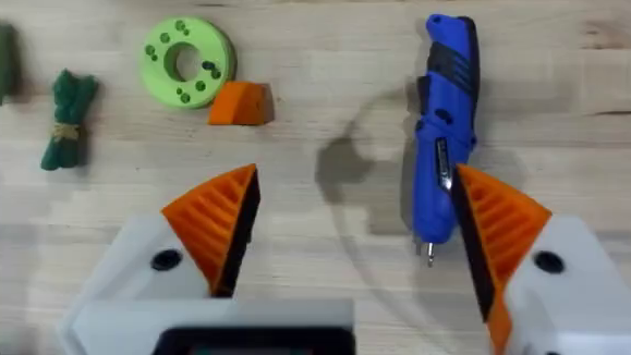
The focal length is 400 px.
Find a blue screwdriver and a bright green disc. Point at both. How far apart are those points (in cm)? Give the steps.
Blue screwdriver: pixel (449, 83), depth ≈ 34.5 cm
Bright green disc: pixel (179, 33), depth ≈ 37.9 cm
Difference in the image plane ≈ 25.4 cm
Depth difference = 37.9 - 34.5 = 3.4 cm
Distance = √(difference in the image plane² + depth difference²) = √(25.4² + 3.4²) = 25.6 cm
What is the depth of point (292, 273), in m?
0.408
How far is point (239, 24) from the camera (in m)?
0.395
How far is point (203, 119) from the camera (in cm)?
40.5
